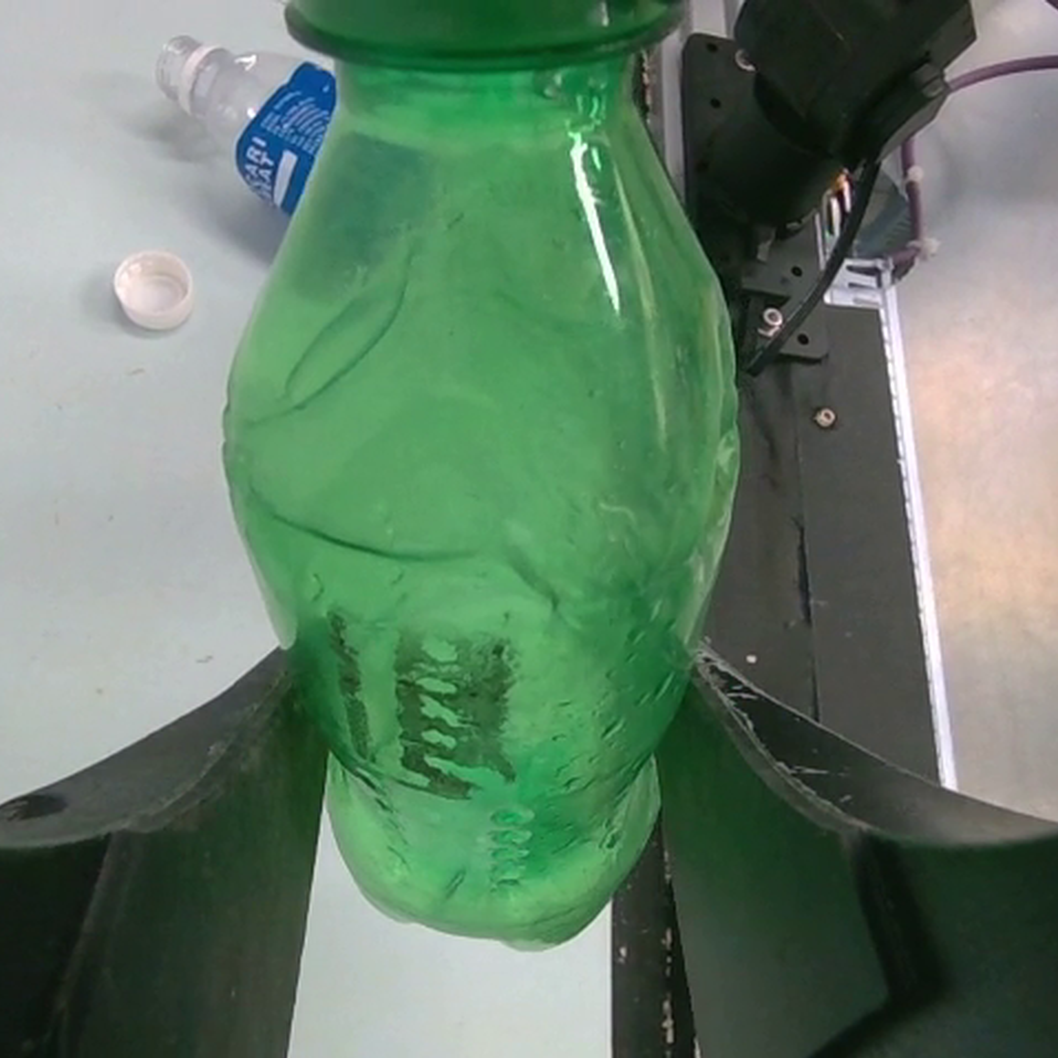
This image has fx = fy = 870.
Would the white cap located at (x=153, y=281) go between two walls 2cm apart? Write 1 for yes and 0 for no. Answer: 0
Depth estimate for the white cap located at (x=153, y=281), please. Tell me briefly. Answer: Maybe 36.7cm.
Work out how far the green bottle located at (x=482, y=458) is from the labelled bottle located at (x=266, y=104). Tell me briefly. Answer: Somewhere around 33.1cm.
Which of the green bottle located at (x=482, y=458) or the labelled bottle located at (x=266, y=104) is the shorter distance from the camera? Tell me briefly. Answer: The green bottle is the nearer one.
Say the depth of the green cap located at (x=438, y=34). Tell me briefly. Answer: Close to 7.6cm.
